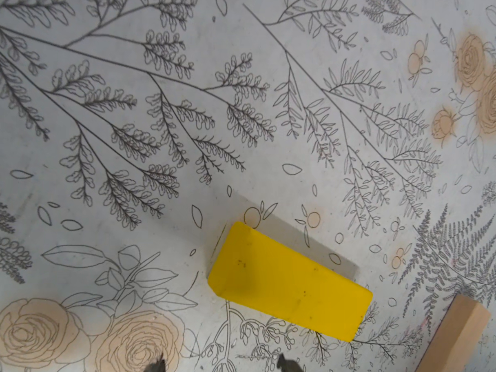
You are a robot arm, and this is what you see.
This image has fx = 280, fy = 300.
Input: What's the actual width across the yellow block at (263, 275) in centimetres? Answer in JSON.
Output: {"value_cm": 2.8}
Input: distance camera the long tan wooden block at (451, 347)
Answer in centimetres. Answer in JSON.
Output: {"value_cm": 20.2}
